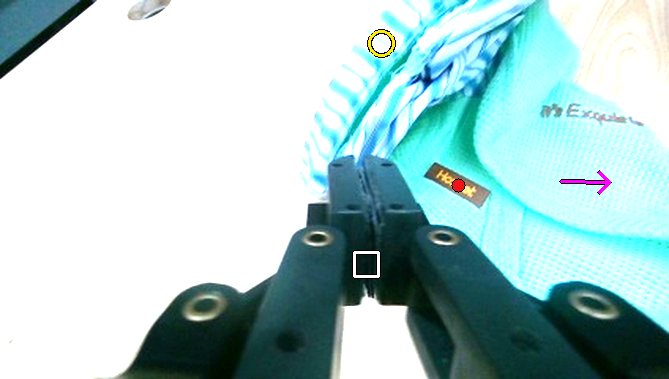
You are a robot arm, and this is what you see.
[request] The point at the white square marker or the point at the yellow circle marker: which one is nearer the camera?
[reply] The point at the white square marker
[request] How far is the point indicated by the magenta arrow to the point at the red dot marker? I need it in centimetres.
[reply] Roughly 6cm
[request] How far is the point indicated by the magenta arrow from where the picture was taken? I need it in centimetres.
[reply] Roughly 15cm
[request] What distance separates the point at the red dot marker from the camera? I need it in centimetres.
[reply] Roughly 16cm
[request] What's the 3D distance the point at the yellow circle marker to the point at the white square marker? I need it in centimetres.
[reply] Roughly 7cm
